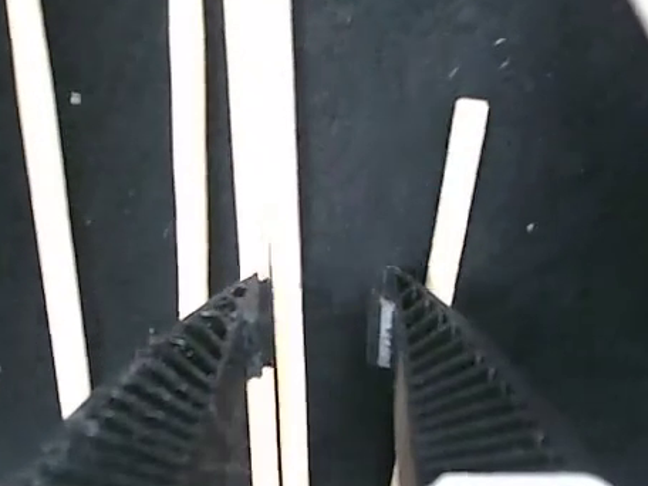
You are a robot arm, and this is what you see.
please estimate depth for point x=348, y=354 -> Point x=348, y=354 sits about 13.5cm away.
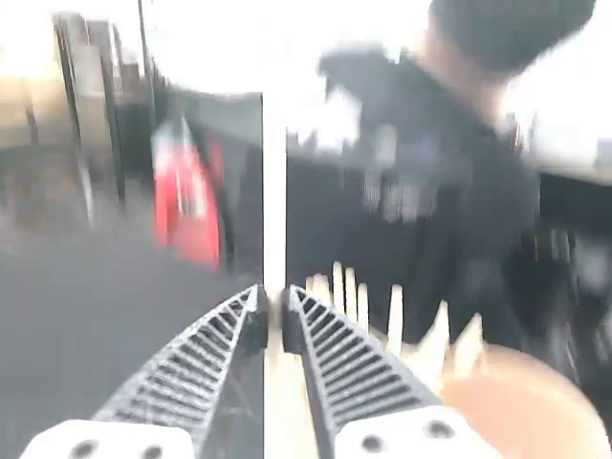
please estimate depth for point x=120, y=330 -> Point x=120, y=330 sits about 44.9cm away.
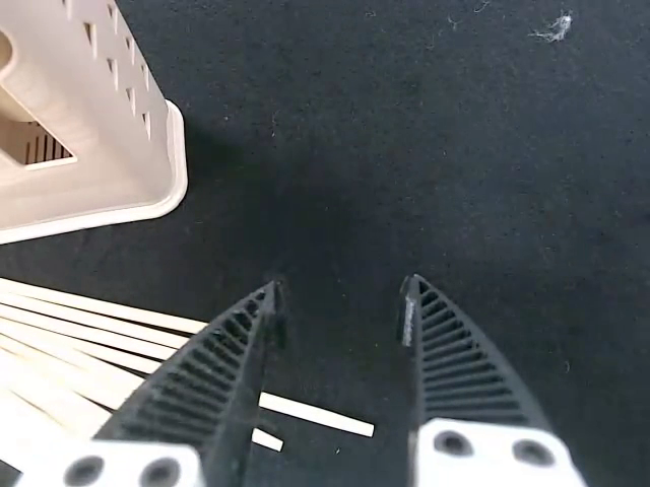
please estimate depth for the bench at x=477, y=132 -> The bench at x=477, y=132 sits about 23.5cm away.
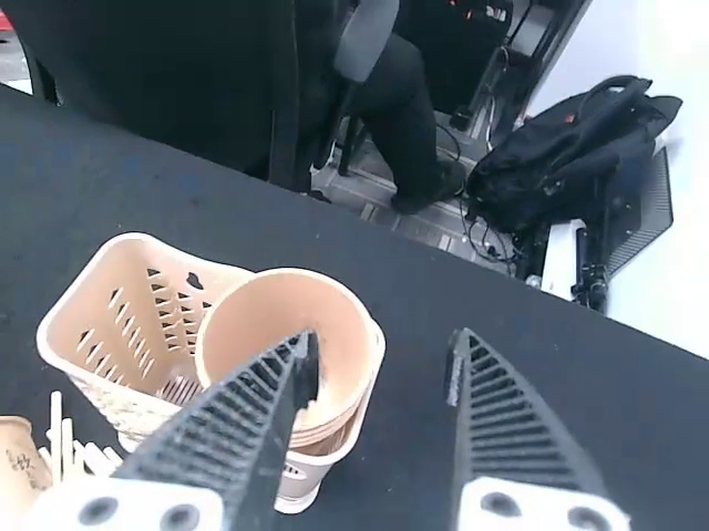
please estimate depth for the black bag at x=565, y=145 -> The black bag at x=565, y=145 sits about 116.7cm away.
